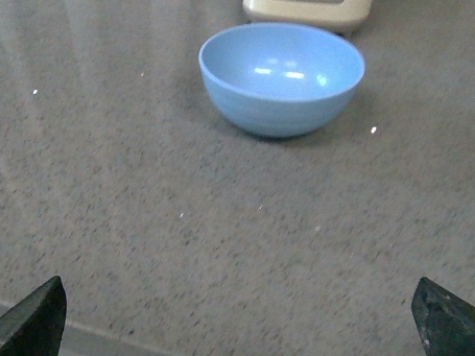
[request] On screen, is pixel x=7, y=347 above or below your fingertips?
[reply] Below
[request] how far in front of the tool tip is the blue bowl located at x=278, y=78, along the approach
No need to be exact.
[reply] 324 mm
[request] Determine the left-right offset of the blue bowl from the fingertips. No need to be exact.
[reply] Right 70 mm
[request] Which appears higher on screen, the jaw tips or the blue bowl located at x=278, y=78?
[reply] The blue bowl located at x=278, y=78
